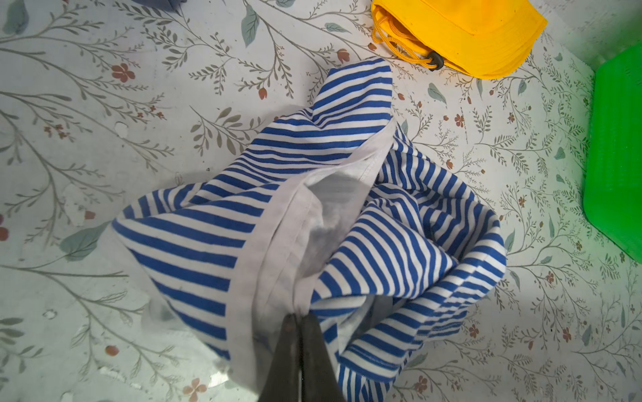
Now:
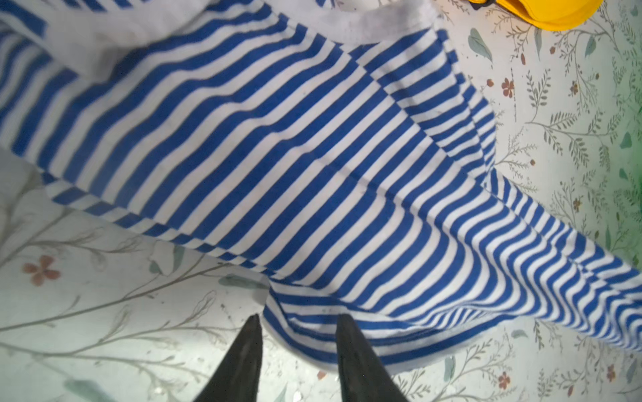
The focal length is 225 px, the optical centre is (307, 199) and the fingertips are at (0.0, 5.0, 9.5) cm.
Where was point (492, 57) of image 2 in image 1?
[446, 100]
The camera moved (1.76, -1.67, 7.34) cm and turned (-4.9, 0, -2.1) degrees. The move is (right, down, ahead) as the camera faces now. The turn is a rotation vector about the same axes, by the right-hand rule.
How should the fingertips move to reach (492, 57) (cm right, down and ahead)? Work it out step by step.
In image 1: (446, 100)
Lens distortion: small
With the camera's turn undone = (446, 100) rotated by (4.9, 0, 2.1) degrees = (456, 82)
Disparity in x = 456 − 492 = -36 px
Pixels from centre = 456 − 307 = 149 px
Depth = (focal length × move right − pixels from centre × move ahead) / disparity = (225 × 1.76 − 149 × 7.34) / (-36) = (396 − 1093.66) / (-36) = -697.66 / (-36) = 19.4 cm
Right of the camera ≈ 16.1 cm
Down from the camera ≈ -11.5 cm
Offset = (right, down, depth) − fingertips = (16.1, -11.5, 19.4) − (0.0, 5.0, 9.5) = (16.1, -16.5, 9.9) cm
Between the fingers? no
